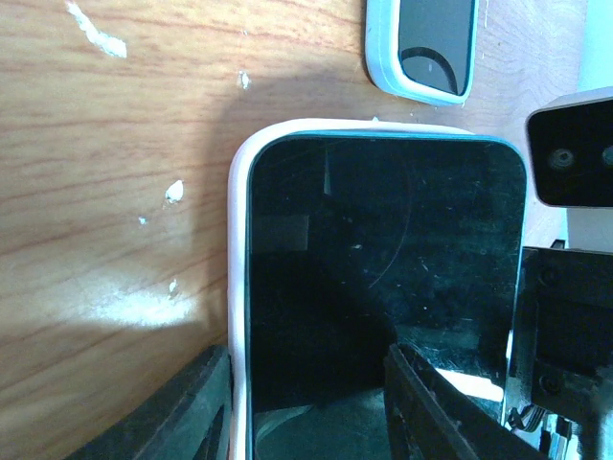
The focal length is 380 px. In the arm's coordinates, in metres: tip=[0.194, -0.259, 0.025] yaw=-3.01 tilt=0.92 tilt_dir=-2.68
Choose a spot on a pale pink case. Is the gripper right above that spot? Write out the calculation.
Pale pink case: at (238, 287)
Where the gripper would land: (305, 366)
Gap right in the picture: about -0.012 m
Gap up in the picture: about 0.022 m
Picture right, in the arm's axes = (cos(yaw), sin(yaw)) = (cos(-3.01), sin(-3.01)) = (-0.991, -0.131)
Picture up, in the arm's axes = (-sin(yaw), cos(yaw)) = (0.131, -0.991)
Move = gap right * picture right + gap up * picture up = -0.012 * (-0.991, -0.131) + 0.022 * (0.131, -0.991) = (0.015, -0.020) m
Target = tip + move = (0.194, -0.259) + (0.015, -0.020) = (0.209, -0.279) m
Distance to move = sqrt(0.015^2 + (-0.020)^2) = 0.025 m
Lined up (within 0.02 m)? 0.025 >= 0.02, so no
